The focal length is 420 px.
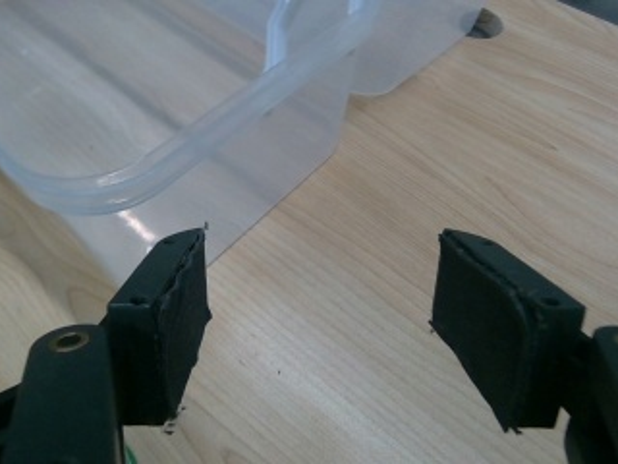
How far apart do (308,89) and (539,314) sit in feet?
0.558

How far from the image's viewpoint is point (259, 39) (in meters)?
0.336

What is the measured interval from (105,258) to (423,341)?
0.177 meters

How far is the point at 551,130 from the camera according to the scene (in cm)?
31.1

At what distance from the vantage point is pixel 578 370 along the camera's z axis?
7.0 cm

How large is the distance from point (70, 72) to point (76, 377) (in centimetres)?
31.1

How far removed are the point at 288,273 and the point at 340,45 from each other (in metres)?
0.118

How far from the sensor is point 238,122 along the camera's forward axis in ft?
0.530

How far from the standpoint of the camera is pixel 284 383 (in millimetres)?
201

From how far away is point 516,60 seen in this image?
13.80 inches

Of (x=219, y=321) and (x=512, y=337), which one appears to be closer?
(x=512, y=337)

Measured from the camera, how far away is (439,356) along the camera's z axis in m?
0.216

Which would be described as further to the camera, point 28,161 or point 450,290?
point 28,161

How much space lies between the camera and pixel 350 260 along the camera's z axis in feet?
0.787

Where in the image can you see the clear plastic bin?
(167,116)

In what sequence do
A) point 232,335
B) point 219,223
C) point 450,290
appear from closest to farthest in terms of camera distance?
point 450,290 < point 232,335 < point 219,223

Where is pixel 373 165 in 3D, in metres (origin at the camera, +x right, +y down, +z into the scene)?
(0.042, -0.044, 0.278)

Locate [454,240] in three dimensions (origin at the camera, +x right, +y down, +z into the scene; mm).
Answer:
(33, 2, 97)
